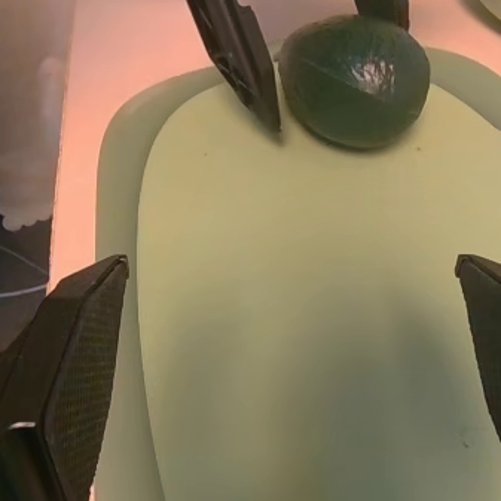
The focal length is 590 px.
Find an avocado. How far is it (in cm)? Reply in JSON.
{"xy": [356, 72], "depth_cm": 27.1}
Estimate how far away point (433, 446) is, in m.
0.19
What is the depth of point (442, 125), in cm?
30.5
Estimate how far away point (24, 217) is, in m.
1.30
